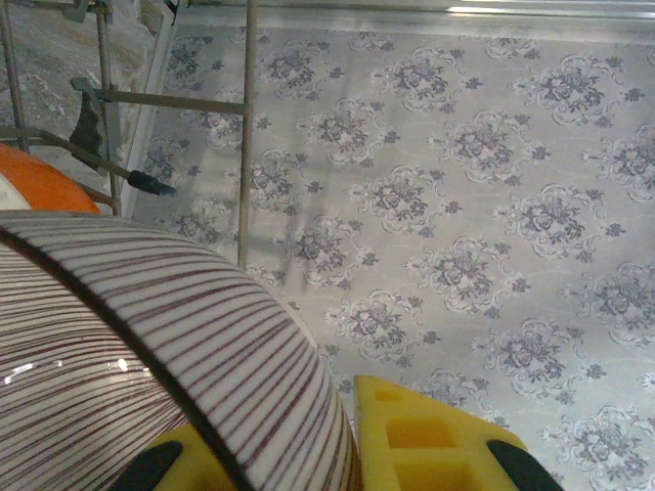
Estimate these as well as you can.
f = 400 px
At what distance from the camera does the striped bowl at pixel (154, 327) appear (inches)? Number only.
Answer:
1.9
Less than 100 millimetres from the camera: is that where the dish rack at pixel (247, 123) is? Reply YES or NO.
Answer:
NO
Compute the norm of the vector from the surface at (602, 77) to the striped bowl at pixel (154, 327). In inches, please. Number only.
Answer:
16.4
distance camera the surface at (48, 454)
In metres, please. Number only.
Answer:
0.110
